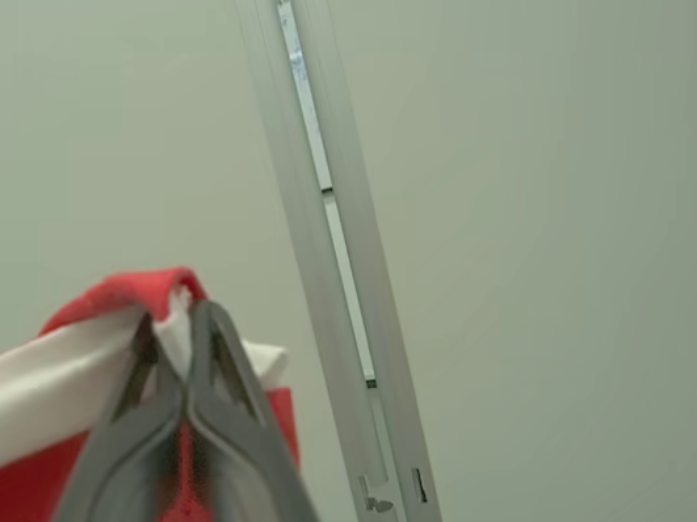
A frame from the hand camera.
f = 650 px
- What's the distance from my viewpoint to the surface at 399,83?
1: 0.628 meters 2: 0.304 meters 3: 1.296 meters 4: 0.147 meters
- 1: 0.628 meters
- Find the distance between the surface at 239,286 and the camera.
1: 0.634 meters 2: 1.198 meters
- 1: 0.634 meters
- What distance is the surface at 437,521 from the camera at?
1: 1.060 meters 2: 0.656 meters 3: 0.251 meters 4: 0.406 meters
- 2: 0.656 meters
- Say the depth of the surface at 365,299.
1: 0.645 meters 2: 1.324 meters 3: 0.314 meters 4: 2.718 meters
- 1: 0.645 meters
